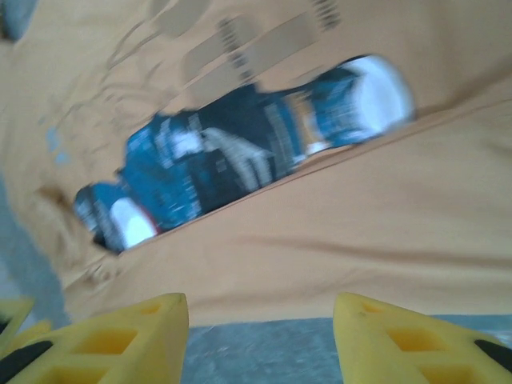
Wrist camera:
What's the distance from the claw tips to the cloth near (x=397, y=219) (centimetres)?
The cloth near (x=397, y=219) is 11.6 cm away.

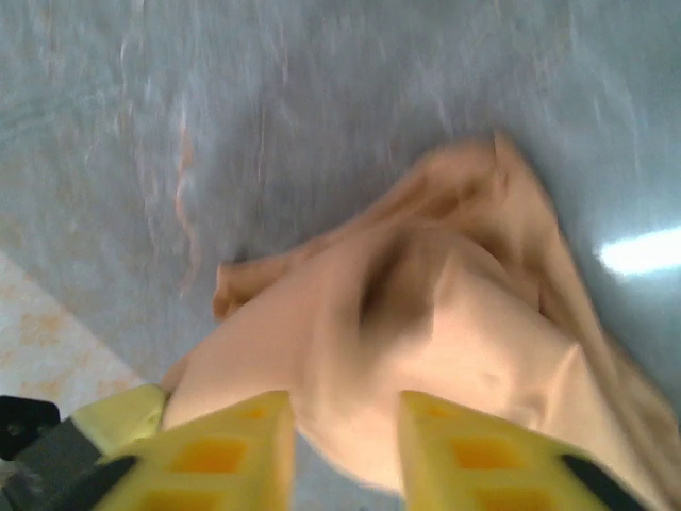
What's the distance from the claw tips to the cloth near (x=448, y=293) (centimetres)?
The cloth near (x=448, y=293) is 5.7 cm away.

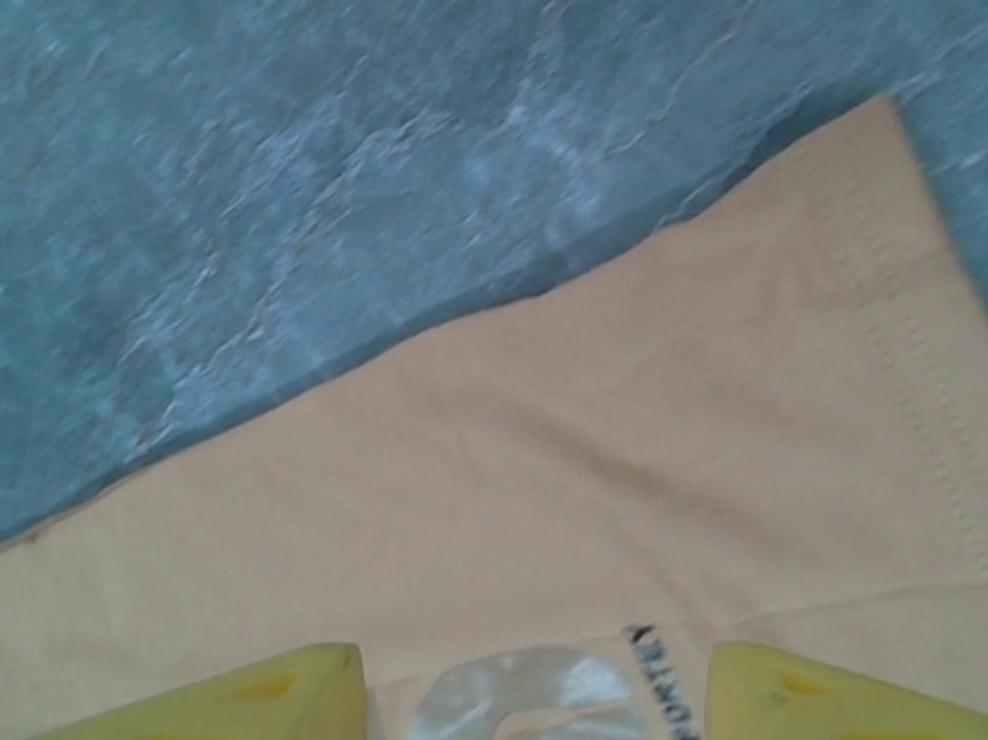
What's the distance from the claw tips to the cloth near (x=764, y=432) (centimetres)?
The cloth near (x=764, y=432) is 9.3 cm away.

